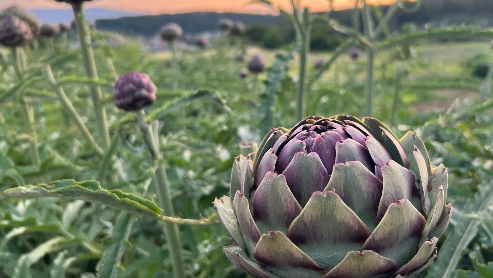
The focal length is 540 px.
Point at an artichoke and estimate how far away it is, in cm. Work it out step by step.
Position in the image: (134, 91)
Opposite edges: (113, 97), (155, 86)
Apparent size = √((155 − 113)² + (97 − 86)²) = 43 px
Actual size ≈ 6.0 cm
Depth = focal length × actual size ÷ apparent size = 540 × 6.0 ÷ 43 = 75.3 cm
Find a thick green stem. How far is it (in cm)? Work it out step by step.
Position in the image: (91, 73)
Opposite edges: (77, 3), (107, 148)
Apparent size = √((107 − 77)² + (148 − 3)²) = 148 px
Actual size ≈ 25.1 cm
Depth = focal length × actual size ÷ apparent size = 540 × 25.1 ÷ 148 = 91.6 cm
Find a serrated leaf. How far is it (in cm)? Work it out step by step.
Position in the image: (89, 195)
Opposite edges: (7, 189), (160, 208)
Apparent size = √((160 − 7)² + (208 − 189)²) = 154 px
Actual size ≈ 16.1 cm
Depth = focal length × actual size ÷ apparent size = 540 × 16.1 ÷ 154 = 56.5 cm
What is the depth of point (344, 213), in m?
0.505
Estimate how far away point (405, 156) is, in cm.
56.2
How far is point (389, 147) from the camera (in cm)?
56.4
